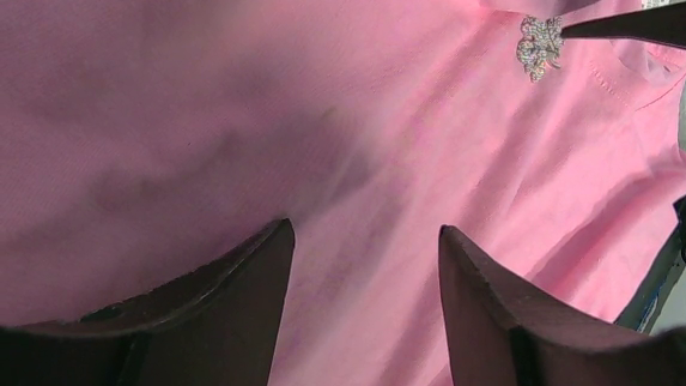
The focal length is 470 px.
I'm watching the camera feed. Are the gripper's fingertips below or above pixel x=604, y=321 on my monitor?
above

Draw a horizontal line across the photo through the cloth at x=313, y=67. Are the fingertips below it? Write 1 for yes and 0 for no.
1

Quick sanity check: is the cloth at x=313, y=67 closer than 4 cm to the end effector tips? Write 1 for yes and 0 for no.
0

